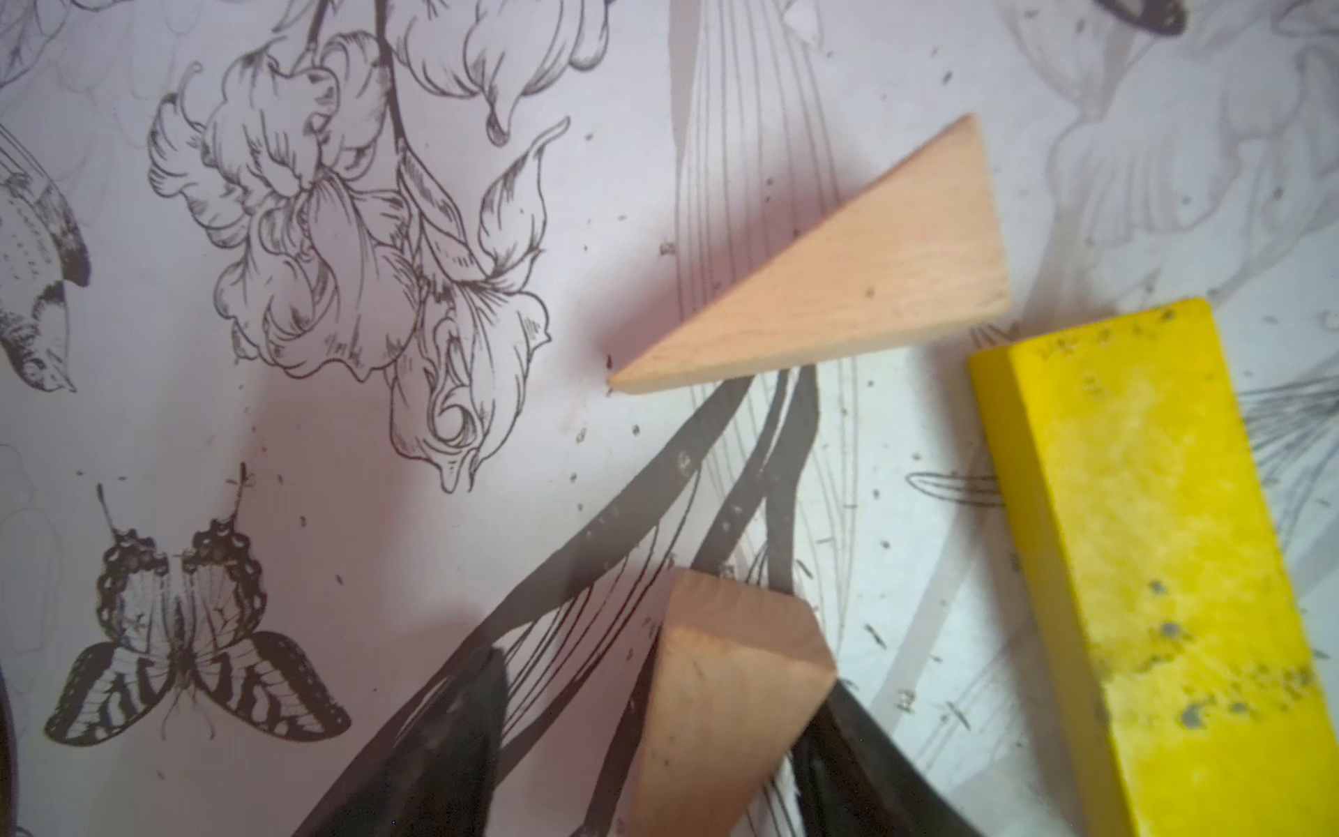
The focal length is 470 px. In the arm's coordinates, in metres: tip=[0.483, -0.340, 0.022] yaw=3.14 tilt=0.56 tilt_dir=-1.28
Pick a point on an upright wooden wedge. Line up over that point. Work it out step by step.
Upright wooden wedge: pixel (725, 690)
Going straight down, the gripper lands at: (647, 676)
Error right in the image ≈ 0.017 m
Error up in the image ≈ 0.009 m, after correcting for the viewing angle (in raw pixels, the point is below the landing spot)
Image right, in the arm's axes = (cos(yaw), sin(yaw)) = (cos(3.14), sin(3.14)) = (-1.000, 0.002)
Image up, in the arm's axes = (-sin(yaw), cos(yaw)) = (-0.002, -1.000)
Move = error right × image right + error up × image up = 0.017 × (-1.000, 0.002) + 0.009 × (-0.002, -1.000) = (-0.017, -0.009) m
Goal = tip + move = (0.483, -0.340) + (-0.017, -0.009) = (0.466, -0.349) m
Distance to move = √((-0.017)² + (-0.009)²) = 0.019 m
Already lined up (within 0.02 m)? 0.019 < 0.02, so yes
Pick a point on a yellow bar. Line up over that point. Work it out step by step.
Yellow bar: pixel (1160, 579)
Going straight down, the gripper lands at: (647, 676)
Error right in the image ≈ 0.085 m
Error up in the image ≈ 0.023 m
Image right, in the arm's axes = (cos(yaw), sin(yaw)) = (cos(3.14), sin(3.14)) = (-1.000, 0.002)
Image up, in the arm's axes = (-sin(yaw), cos(yaw)) = (-0.002, -1.000)
Move = error right × image right + error up × image up = 0.085 × (-1.000, 0.002) + 0.023 × (-0.002, -1.000) = (-0.085, -0.023) m
Goal = tip + move = (0.483, -0.340) + (-0.085, -0.023) = (0.398, -0.363) m
Distance to move = √((-0.085)² + (-0.023)²) = 0.088 m
Already lined up (within 0.02 m)? 0.088 ≥ 0.02, so no
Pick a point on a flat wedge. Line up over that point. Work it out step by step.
Flat wedge: pixel (854, 283)
Going straight down, the gripper lands at: (647, 676)
Error right in the image ≈ 0.036 m
Error up in the image ≈ 0.066 m
Image right, in the arm's axes = (cos(yaw), sin(yaw)) = (cos(3.14), sin(3.14)) = (-1.000, 0.002)
Image up, in the arm's axes = (-sin(yaw), cos(yaw)) = (-0.002, -1.000)
Move = error right × image right + error up × image up = 0.036 × (-1.000, 0.002) + 0.066 × (-0.002, -1.000) = (-0.036, -0.066) m
Goal = tip + move = (0.483, -0.340) + (-0.036, -0.066) = (0.447, -0.406) m
Distance to move = √((-0.036)² + (-0.066)²) = 0.075 m
Already lined up (within 0.02 m)? 0.075 ≥ 0.02, so no
